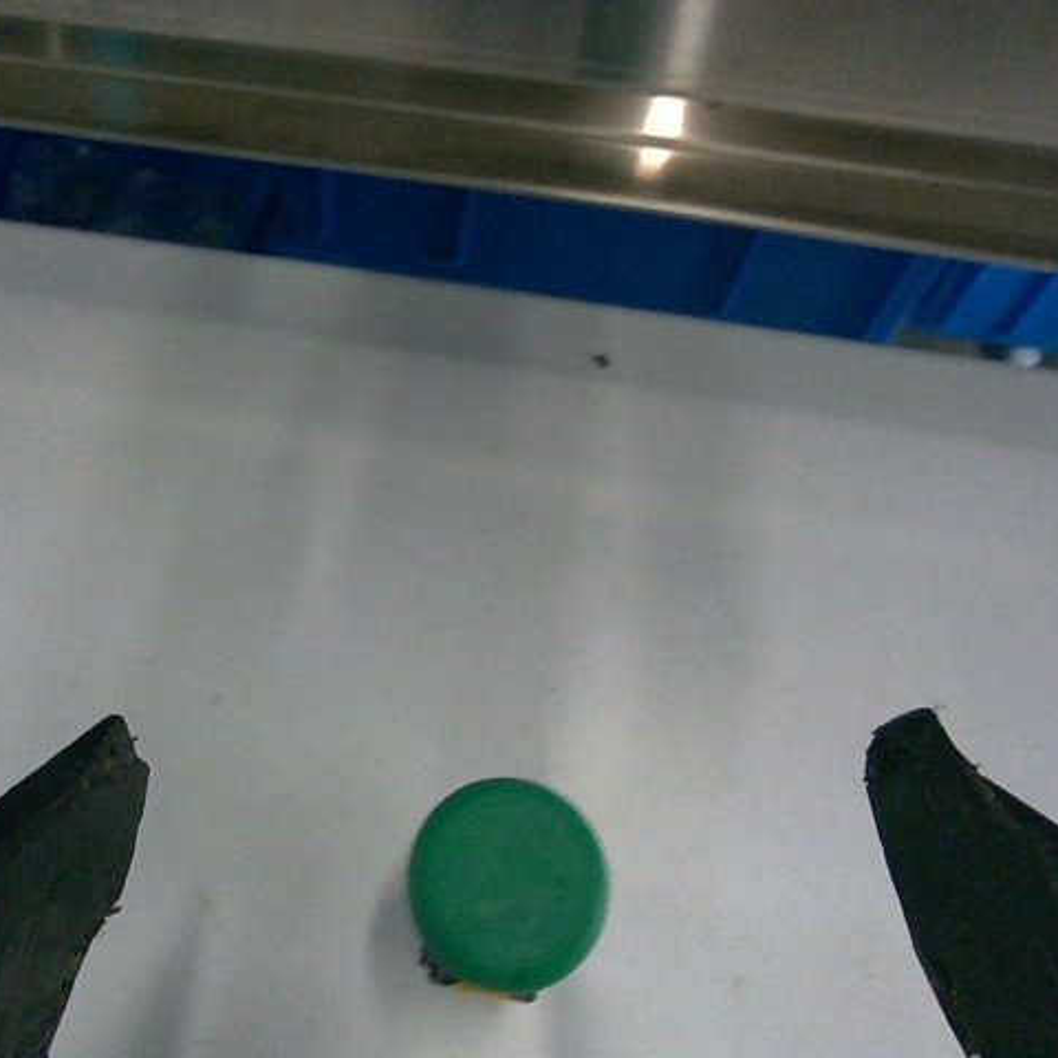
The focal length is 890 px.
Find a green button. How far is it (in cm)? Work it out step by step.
Pixel: (510, 884)
Edges: (508, 779), (508, 995)
Size in the image = 995 - 779 = 216 px
Physical size ~ 3.6 cm
Distance = focal length * physical size / size in the image = 890 * 3.6 / 216 = 14.8 cm
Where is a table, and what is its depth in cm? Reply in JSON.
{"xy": [369, 488], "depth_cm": 28.3}
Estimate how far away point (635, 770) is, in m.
0.244
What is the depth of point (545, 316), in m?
0.312
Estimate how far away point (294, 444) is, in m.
0.291
